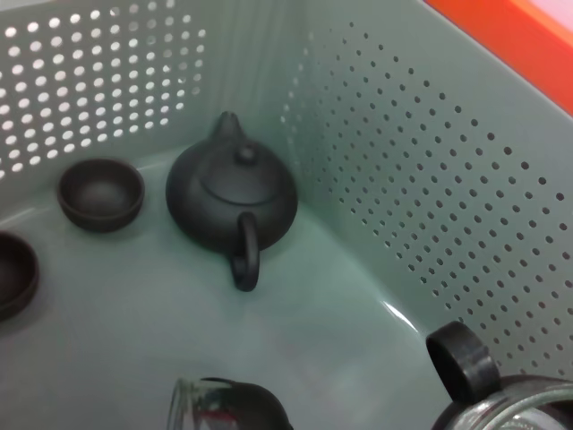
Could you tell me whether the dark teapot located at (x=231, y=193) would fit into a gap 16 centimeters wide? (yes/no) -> yes
